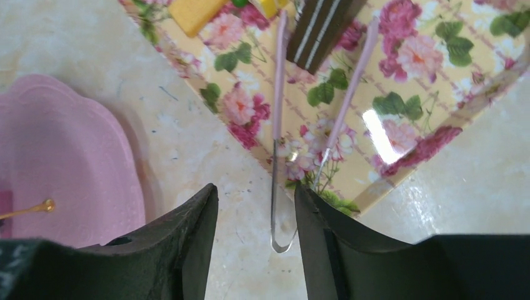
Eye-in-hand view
Query: Were the wrist camera rolled upside down about its lens axis, would the chocolate cake slice located at (326, 17) show up to the right or left of the yellow snack located at (192, 12)?
Result: Left
Query: If my eyes are on the yellow snack located at (192, 12) and I'm where the camera is, should I glance left or right to spot the chocolate cake slice located at (326, 17)?
Result: Right
